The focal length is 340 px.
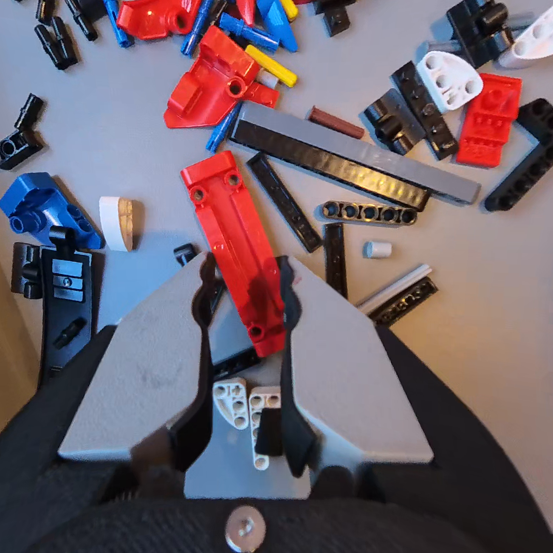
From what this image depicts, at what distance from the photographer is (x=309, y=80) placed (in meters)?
0.15

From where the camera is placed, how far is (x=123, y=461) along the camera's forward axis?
59mm

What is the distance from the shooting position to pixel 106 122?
0.477 feet

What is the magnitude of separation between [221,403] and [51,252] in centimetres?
10.4

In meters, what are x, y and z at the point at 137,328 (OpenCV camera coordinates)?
(-0.038, 0.014, 0.089)

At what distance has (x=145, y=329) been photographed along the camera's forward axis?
3.49 inches

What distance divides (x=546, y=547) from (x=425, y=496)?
17 millimetres

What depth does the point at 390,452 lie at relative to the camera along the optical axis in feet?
0.21

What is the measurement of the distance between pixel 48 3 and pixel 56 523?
180 mm

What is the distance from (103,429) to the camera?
6.4 centimetres

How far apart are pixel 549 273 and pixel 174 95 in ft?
0.58

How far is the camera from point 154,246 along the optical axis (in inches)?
6.05

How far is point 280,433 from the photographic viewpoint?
15.9cm

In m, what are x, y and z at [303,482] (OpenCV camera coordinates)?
(0.012, 0.106, 0.173)

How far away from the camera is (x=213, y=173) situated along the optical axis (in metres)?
0.14

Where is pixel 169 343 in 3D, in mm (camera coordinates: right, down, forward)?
(-28, 17, 85)
